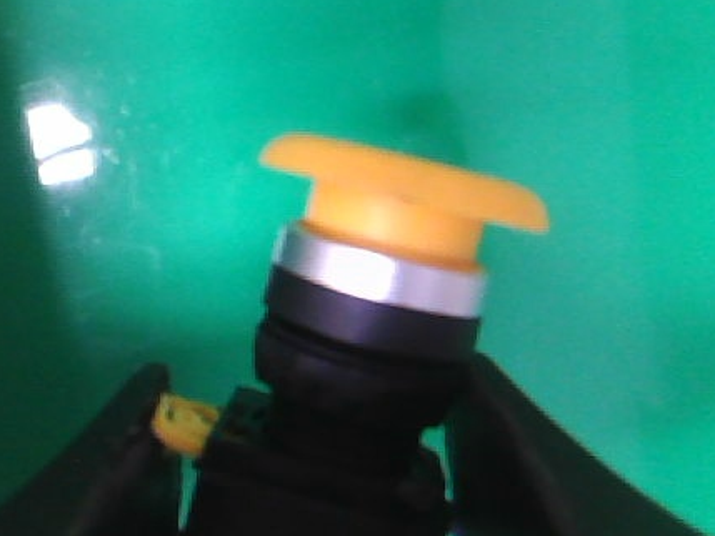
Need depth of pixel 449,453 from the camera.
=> About 8.9 centimetres
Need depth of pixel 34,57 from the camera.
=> About 14.6 centimetres
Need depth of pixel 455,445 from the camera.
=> About 9.1 centimetres
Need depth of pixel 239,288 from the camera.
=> About 16.2 centimetres
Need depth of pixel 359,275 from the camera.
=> About 10.0 centimetres
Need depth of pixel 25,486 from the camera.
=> About 8.4 centimetres
